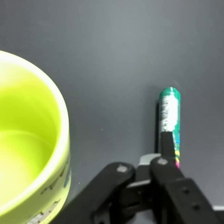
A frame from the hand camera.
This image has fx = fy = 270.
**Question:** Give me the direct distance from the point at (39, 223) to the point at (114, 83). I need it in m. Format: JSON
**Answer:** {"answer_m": 0.136}

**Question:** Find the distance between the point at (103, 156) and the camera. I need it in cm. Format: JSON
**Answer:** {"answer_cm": 22.4}

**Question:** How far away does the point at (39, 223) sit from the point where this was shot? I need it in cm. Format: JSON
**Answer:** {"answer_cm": 17.5}

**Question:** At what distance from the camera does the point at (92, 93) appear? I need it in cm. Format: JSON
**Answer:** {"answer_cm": 25.1}

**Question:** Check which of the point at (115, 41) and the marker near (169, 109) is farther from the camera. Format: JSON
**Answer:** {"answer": "point at (115, 41)"}

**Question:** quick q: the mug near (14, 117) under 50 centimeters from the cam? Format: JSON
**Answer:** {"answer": true}

